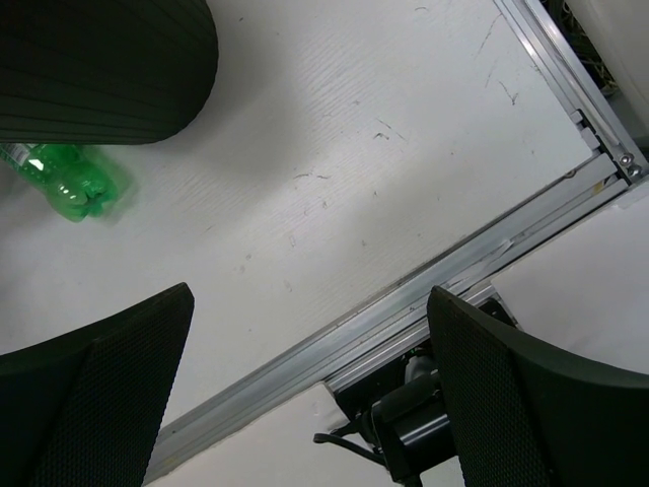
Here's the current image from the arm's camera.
Question: Give me the depth of the point at column 323, row 431. In cm, please. Leave out the unit.
Answer: 43.8

Question: Give me the depth of the point at column 421, row 210. In cm, please. Leave out the unit.
Answer: 38.6

Question: Give me the depth of the point at column 35, row 78. In cm, please. Leave out the unit.
Answer: 20.2

Question: Give me the depth of the point at column 353, row 119. In cm, please. Leave out the unit.
Answer: 38.1

Question: Give me the depth of the point at column 100, row 212. In cm, please. Leave out the unit.
Answer: 42.4

Question: Give me the depth of the point at column 5, row 176. In cm, please. Leave out the unit.
Answer: 44.8

Question: how far between the point at column 323, row 431 and the point at column 35, row 78
In cm, please. Leave out the unit.
Answer: 40.1

Question: Length of the straight line joining the point at column 381, row 237 and the point at column 421, row 210? In cm, please. Leave out the unit.
Answer: 4.7

